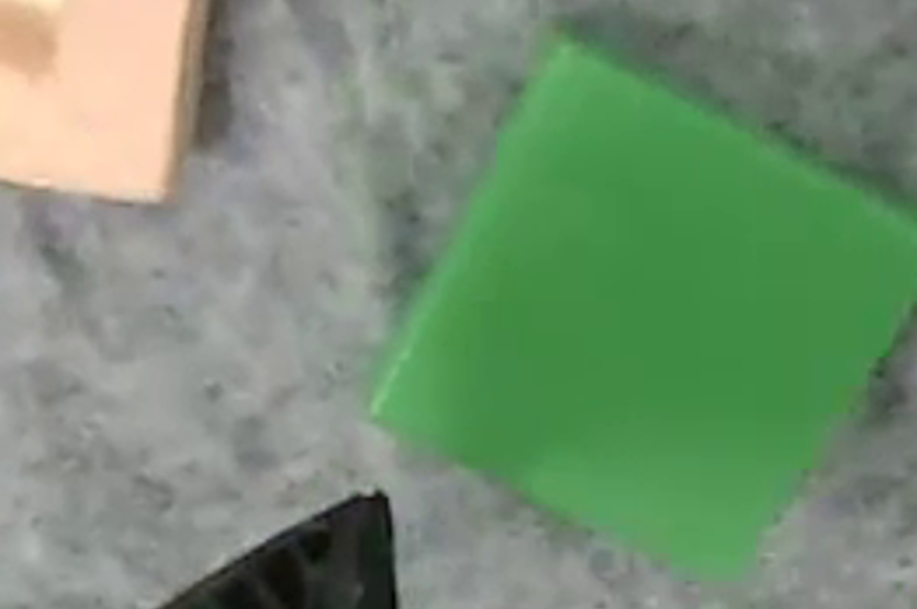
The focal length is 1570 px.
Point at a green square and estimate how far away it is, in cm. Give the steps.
Location: (642, 334)
Edge pixels: (557, 513), (754, 134)
Apparent span = √((754 − 557)² + (513 − 134)²) = 427 px
Physical span ≈ 3.6 cm
Depth = focal length × physical span ÷ apparent span = 1570 × 3.6 ÷ 427 = 13.2 cm
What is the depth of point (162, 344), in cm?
13.8
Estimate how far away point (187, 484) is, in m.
0.14
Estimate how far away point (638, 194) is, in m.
0.12
